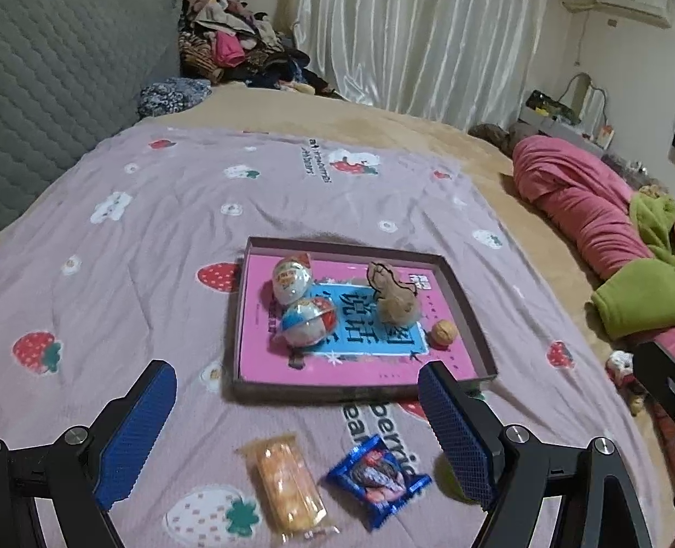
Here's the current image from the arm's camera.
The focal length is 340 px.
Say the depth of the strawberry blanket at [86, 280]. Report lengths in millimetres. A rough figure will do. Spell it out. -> Three hundred fifty-one millimetres.
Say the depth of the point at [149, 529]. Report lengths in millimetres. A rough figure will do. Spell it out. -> One hundred eighty millimetres.
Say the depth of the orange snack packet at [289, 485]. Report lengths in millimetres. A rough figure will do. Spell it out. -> Two hundred thirty-one millimetres.
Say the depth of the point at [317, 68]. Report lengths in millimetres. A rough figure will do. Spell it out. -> Two thousand one hundred sixty-two millimetres.
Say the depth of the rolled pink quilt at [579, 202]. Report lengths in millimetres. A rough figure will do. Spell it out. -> Seven hundred fifty-seven millimetres.
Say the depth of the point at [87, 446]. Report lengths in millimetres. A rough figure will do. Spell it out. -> Fifty-eight millimetres.
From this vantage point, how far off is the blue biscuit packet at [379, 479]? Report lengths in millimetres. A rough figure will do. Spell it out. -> Two hundred fifty-two millimetres.
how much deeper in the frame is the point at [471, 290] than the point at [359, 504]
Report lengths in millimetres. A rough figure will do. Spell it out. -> Two hundred seventy-four millimetres.
